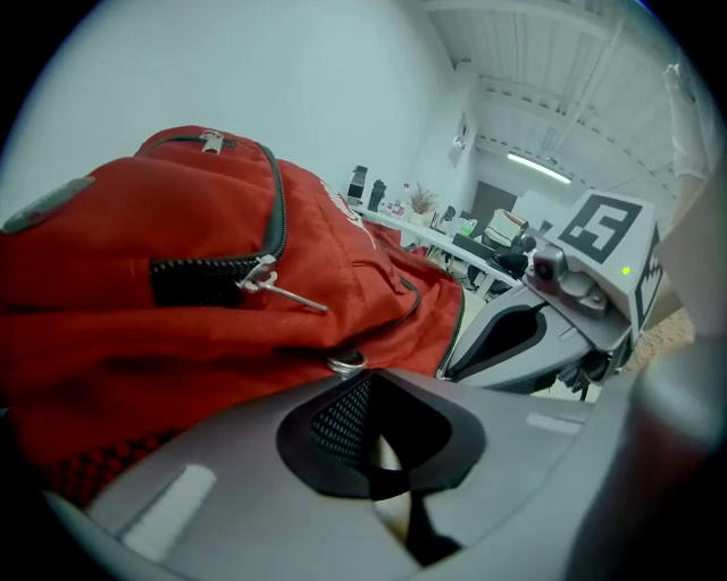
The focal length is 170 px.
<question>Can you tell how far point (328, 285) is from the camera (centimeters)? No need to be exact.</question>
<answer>9</answer>
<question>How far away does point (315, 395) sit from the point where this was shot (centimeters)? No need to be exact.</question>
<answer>7</answer>
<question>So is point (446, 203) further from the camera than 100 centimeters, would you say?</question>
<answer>yes</answer>
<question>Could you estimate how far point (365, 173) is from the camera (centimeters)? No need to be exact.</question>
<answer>92</answer>
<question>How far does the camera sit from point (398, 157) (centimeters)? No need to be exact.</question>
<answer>126</answer>
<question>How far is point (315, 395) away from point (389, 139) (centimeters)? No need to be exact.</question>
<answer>158</answer>
